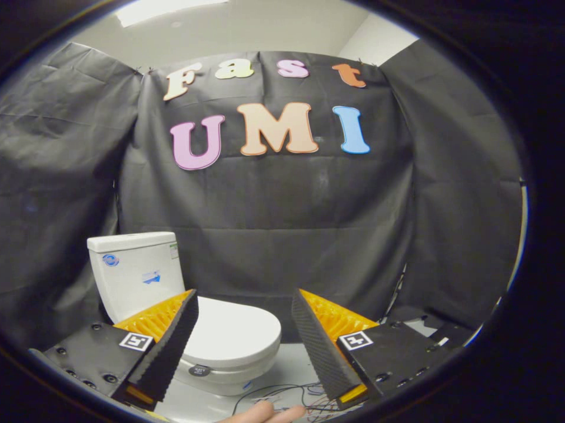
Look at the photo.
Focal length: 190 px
Query: What's the camera depth reading for the surface at (112, 241)?
Options: 40 cm | 19 cm | 82 cm | 9 cm
Result: 40 cm
Query: Estimate the camera's range to the surface at (288, 325).
Options: 39 cm | 18 cm | 83 cm | 9 cm
Result: 83 cm
Query: What distance separates the surface at (333, 138) from the surface at (149, 209)?
Options: 176 cm | 32 cm | 56 cm | 99 cm
Result: 99 cm
Query: camera to the surface at (119, 133) distance pls
Options: 30 cm | 66 cm | 44 cm | 99 cm
Result: 66 cm
Query: what is distance of the surface at (149, 209) to the camera
Options: 432 cm | 141 cm | 80 cm | 247 cm
Result: 80 cm
